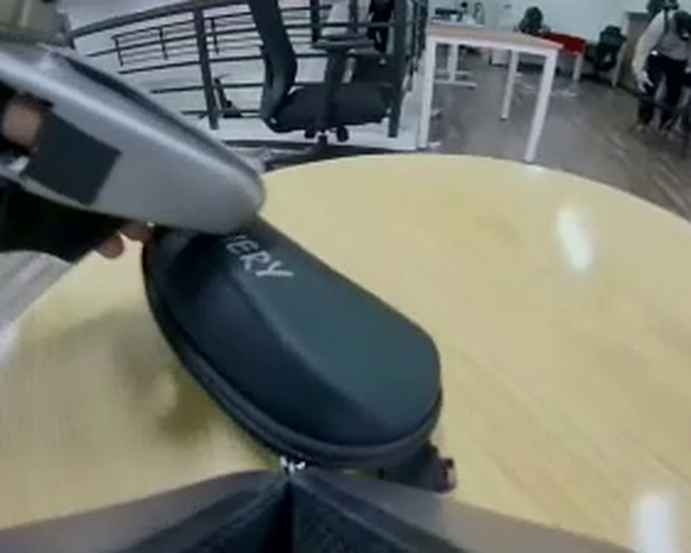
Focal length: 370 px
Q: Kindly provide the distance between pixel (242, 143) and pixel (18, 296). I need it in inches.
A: 67.5 inches.
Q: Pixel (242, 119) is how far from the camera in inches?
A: 108.3 inches.
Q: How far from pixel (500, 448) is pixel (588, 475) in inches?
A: 1.6 inches.
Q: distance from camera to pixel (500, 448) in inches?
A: 5.8 inches.
